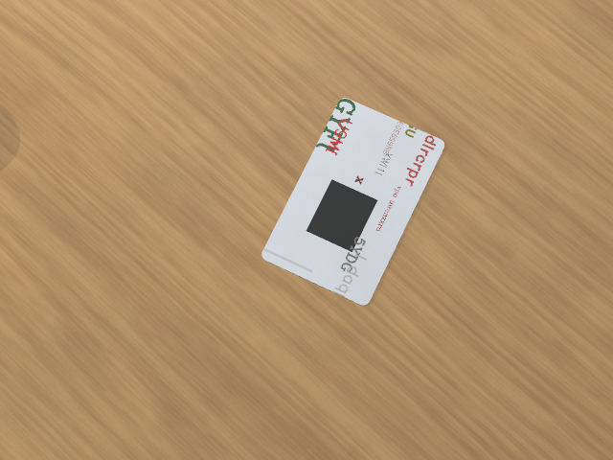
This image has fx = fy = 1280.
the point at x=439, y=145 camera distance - 0.589 m
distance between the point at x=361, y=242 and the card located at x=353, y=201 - 0.020 m
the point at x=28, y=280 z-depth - 0.586 m
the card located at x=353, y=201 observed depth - 0.585 m
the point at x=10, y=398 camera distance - 0.573 m
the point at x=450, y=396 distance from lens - 0.561 m
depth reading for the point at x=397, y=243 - 0.578 m
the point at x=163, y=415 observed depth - 0.566 m
